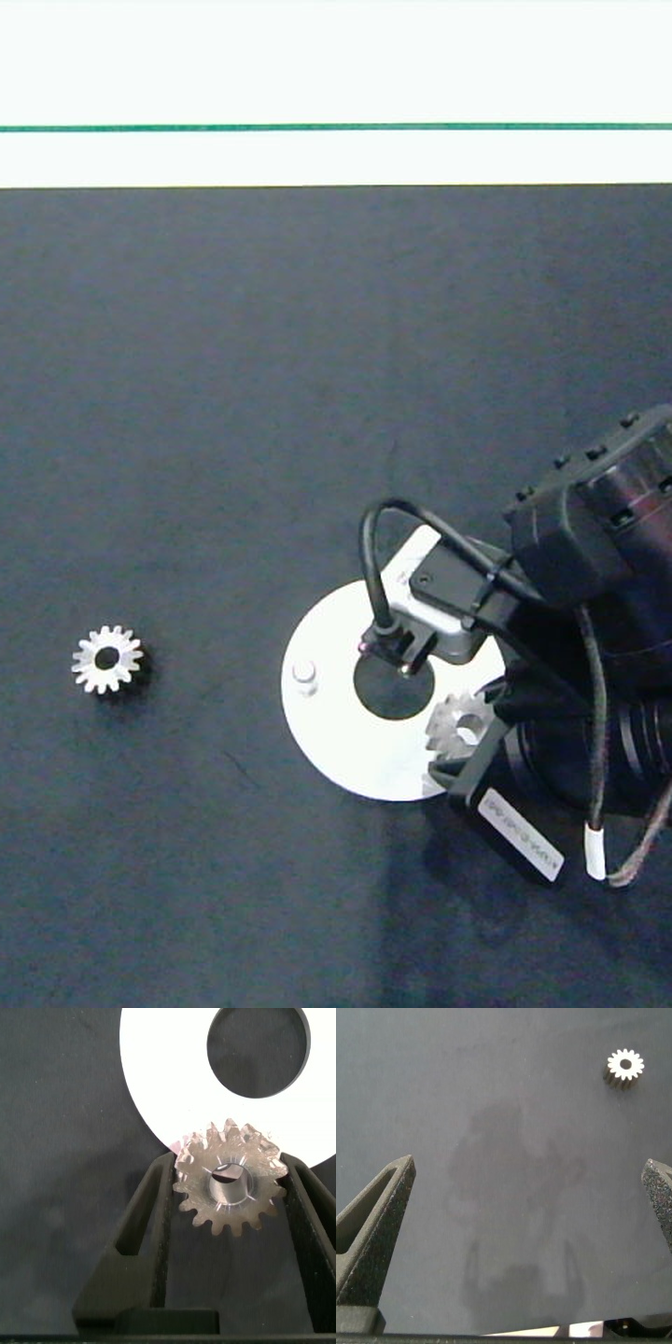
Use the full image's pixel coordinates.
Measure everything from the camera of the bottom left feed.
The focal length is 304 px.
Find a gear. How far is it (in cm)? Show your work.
Location: (229, 1185)
Edge pixels: (226, 1225), (234, 1123)
Size in the image = √((234 − 226)² + (1225 − 1123)²) = 102 px
True size ≈ 3.7 cm
Distance = focal length × true size / size in the image = 304 × 3.7 / 102 = 11.0 cm
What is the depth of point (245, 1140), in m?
0.10
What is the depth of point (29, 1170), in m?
0.18
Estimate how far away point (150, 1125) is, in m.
0.16
